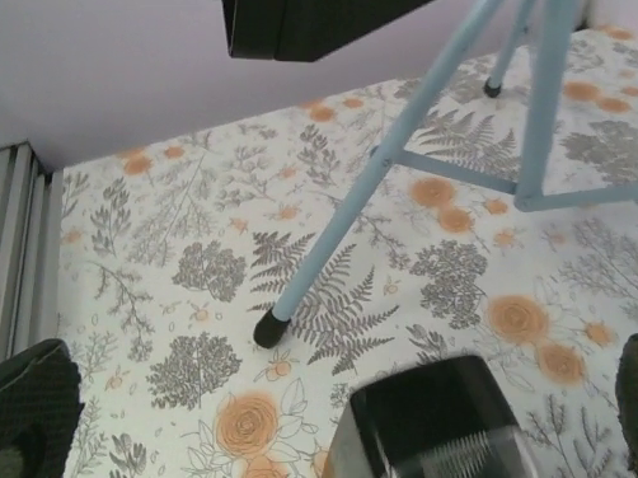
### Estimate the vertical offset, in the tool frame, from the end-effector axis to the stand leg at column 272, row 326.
You'd move 0.178 m down.

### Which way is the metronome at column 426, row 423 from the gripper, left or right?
It's right for the metronome at column 426, row 423.

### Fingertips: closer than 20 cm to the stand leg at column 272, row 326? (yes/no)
No

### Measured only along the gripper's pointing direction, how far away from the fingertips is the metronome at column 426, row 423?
0.022 m in the pointing direction.

